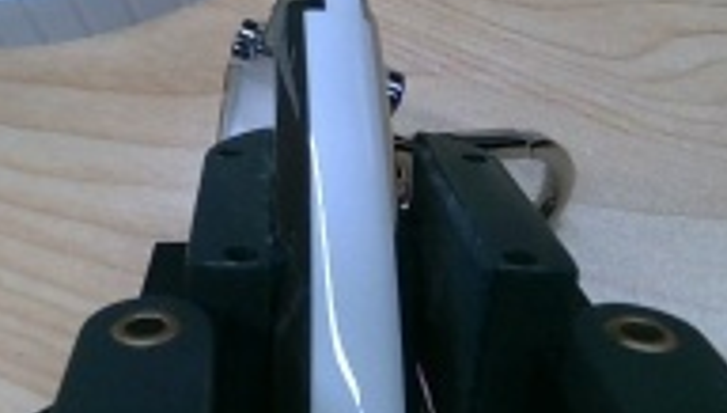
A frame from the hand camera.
### Checking: how far is the spot at (638, 289) from my camera right now?
5.5 inches

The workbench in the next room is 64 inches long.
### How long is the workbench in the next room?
64 inches.

### How far from the point located at (543, 164) is the spot at (92, 20)?
3.8 inches

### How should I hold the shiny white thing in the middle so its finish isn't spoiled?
Gently, without scraping it.

### Tell me whether the spot at (441, 293) is closer to the camera than the spot at (619, 77). Answer yes or no.
yes

### how far is the spot at (656, 395) from the spot at (638, 289) in real life
2.9 inches

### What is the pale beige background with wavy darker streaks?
A wood-grain surface.

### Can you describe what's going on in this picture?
Two dark gripper jaws are on either side of a glossy white item with shiny metal parts, including a curved loop on the right. Beneath them is a pale wood-grain surface, and part of a light grey ribbed object shows in the top left corner.

